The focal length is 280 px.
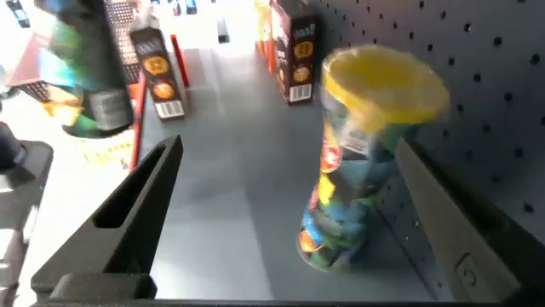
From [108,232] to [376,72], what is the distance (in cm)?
16.8

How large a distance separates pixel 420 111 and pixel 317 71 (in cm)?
31.3

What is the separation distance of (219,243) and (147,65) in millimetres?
268

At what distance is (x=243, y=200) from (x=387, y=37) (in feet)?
0.798

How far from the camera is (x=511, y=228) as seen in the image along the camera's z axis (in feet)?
0.250

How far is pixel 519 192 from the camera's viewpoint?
18.3 cm

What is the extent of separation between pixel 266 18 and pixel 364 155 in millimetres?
415

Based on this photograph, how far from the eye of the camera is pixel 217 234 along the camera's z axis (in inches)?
12.78

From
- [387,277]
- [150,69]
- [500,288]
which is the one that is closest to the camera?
[500,288]

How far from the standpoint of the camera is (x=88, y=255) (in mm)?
68

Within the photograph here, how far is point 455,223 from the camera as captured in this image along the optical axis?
0.084 metres

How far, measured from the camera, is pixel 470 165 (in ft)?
0.706

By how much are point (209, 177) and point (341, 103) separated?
0.258 m

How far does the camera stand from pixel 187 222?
336 millimetres

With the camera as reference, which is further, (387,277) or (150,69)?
(150,69)

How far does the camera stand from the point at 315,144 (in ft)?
1.381

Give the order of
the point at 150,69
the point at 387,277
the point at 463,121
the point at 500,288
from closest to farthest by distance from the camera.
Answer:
the point at 500,288
the point at 463,121
the point at 387,277
the point at 150,69

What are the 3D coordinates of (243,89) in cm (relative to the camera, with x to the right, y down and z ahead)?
(-5.1, -12.2, 53.0)

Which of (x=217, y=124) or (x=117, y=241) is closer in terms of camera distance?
(x=117, y=241)

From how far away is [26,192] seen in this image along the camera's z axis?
1.510ft

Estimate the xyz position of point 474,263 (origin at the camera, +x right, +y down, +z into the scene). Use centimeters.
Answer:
(5.6, 3.0, 7.6)

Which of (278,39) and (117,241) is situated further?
(278,39)

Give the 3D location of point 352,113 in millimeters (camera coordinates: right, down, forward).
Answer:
(49, -24, 166)
